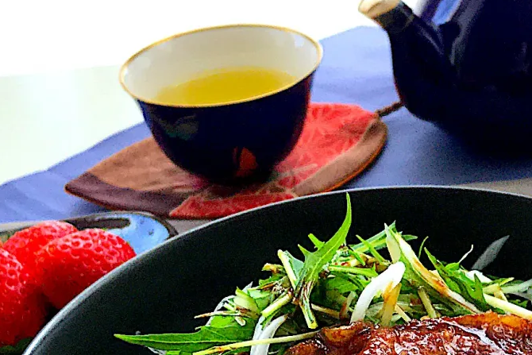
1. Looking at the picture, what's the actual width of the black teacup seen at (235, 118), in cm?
8 cm.
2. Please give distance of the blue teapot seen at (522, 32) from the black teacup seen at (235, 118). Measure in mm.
131 mm.
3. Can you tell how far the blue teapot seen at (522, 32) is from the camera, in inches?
26 in.
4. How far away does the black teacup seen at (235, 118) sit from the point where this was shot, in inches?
26 in.
